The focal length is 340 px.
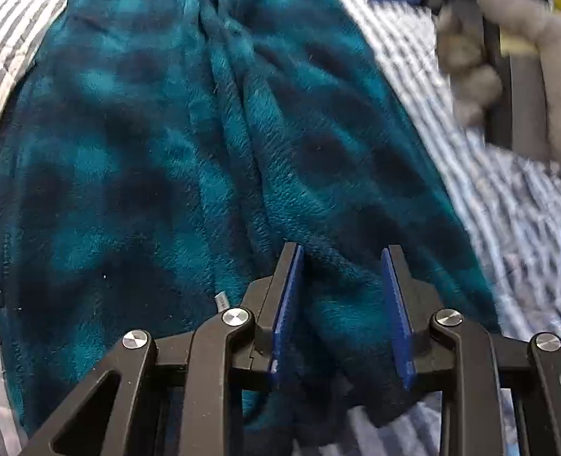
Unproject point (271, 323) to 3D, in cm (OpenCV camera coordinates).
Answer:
(-0.3, 2.5, 8.6)

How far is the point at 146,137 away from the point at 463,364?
0.646 feet

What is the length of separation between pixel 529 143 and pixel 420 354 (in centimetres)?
17.3

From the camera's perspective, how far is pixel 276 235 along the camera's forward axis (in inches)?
6.77

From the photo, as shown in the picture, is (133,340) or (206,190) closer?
(133,340)

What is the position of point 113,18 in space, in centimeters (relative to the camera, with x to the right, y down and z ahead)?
(-15.3, -16.7, 22.3)

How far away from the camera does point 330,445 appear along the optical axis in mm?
164

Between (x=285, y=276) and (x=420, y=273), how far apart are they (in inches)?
4.23

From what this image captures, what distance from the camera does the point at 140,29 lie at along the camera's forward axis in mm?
226

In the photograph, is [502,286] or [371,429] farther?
[502,286]

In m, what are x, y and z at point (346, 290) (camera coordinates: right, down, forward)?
(0.031, 0.031, 0.161)

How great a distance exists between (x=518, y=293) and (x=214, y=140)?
0.272m

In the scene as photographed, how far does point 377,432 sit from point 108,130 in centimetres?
24.4

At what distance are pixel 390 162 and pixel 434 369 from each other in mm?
159

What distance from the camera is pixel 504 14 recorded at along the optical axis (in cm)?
13.8

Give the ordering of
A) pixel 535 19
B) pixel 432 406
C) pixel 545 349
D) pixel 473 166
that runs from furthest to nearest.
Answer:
pixel 473 166 → pixel 432 406 → pixel 535 19 → pixel 545 349

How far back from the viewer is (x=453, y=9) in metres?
0.165

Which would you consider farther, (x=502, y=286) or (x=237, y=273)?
(x=502, y=286)

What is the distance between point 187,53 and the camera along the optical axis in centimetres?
22.2

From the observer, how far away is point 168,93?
0.209 metres

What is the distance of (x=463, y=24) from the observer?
6.60 inches

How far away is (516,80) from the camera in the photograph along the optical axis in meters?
0.153

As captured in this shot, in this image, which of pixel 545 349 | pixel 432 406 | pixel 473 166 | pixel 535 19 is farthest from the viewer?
pixel 473 166
